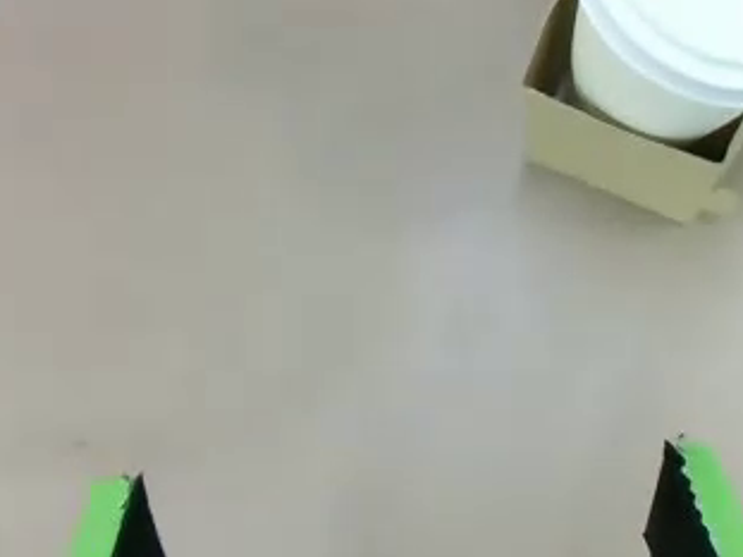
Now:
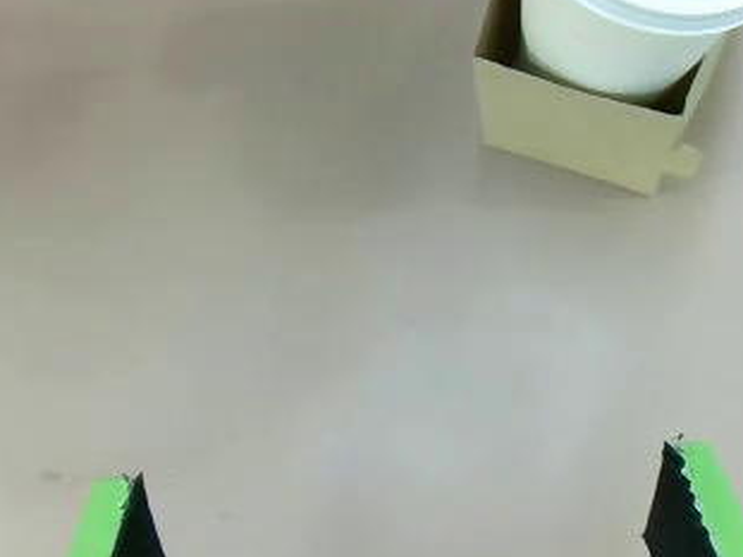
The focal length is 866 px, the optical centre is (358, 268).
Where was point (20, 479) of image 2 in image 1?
[53, 453]
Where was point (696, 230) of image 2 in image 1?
[728, 263]
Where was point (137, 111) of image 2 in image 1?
[186, 98]
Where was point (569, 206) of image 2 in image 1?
[606, 229]
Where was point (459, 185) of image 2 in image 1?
[500, 199]
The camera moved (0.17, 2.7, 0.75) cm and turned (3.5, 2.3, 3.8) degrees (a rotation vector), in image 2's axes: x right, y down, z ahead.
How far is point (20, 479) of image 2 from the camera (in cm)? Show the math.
Same point in image 1: (53, 453)
Lens distortion: too large to triangulate
Depth by eye ≈ 40.7 cm
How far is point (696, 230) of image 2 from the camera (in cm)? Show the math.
Same point in image 1: (728, 263)
Lens distortion: too large to triangulate
Depth by eye ≈ 37.1 cm
